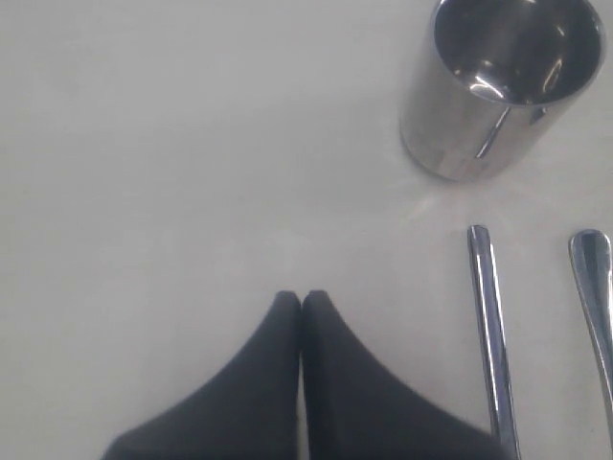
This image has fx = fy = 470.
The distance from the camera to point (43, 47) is twelve inches.
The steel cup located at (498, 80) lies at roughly ten inches from the camera.
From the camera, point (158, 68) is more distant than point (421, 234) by two inches.
